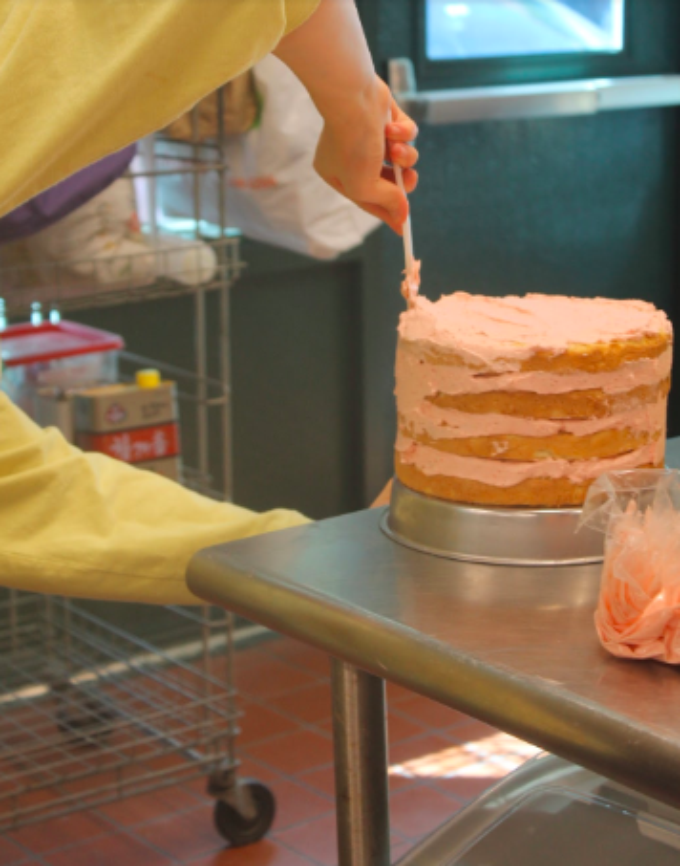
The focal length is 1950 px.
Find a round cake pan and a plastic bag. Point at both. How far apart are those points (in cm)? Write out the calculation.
Round cake pan: at (489, 532), depth ≈ 159.8 cm
Plastic bag: at (276, 178), depth ≈ 239.9 cm
Offset across the image ≈ 44.3 cm
Depth offset = 239.9 − 159.8 = 80.1 cm
Distance = √(offset across the image² + depth offset²) = √(44.3² + 80.1²) = 91.5 cm
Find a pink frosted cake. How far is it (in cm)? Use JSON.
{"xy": [528, 396], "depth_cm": 158.6}
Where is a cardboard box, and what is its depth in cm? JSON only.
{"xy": [130, 425], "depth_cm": 240.1}
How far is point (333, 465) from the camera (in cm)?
313.6
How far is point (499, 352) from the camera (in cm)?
157.6
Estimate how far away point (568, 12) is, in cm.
331.5
